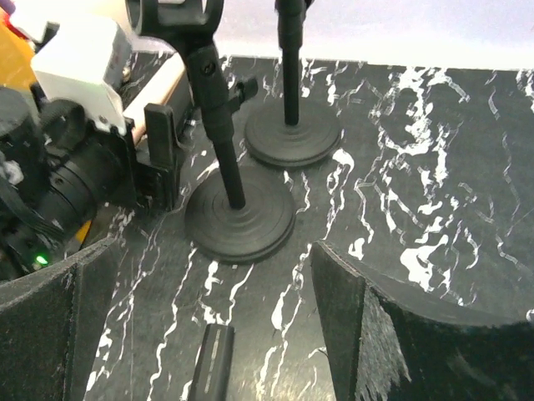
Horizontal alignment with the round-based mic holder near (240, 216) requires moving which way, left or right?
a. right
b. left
a. right

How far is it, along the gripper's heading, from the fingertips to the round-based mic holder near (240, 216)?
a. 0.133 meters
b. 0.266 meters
a. 0.133 meters

